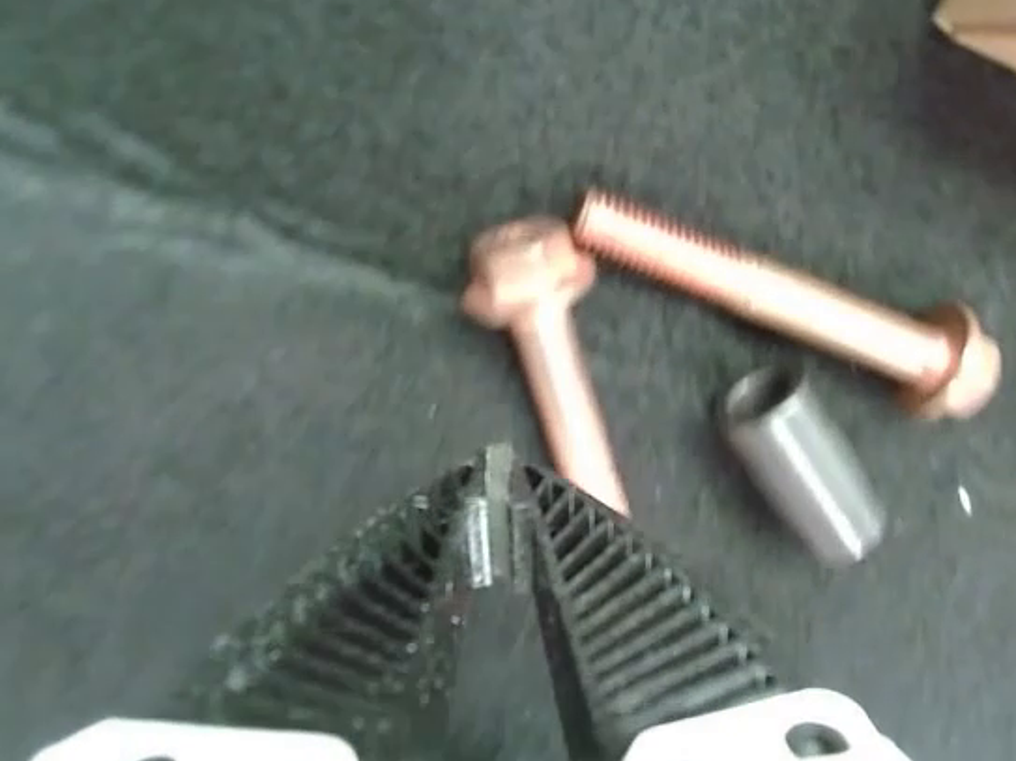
dist the copper bolt at pixel 547,346 to the loose sleeve at pixel 805,464: 4 centimetres
physical length of the loose sleeve at pixel 805,464: 3 centimetres
camera depth of the copper bolt at pixel 547,346: 12 centimetres
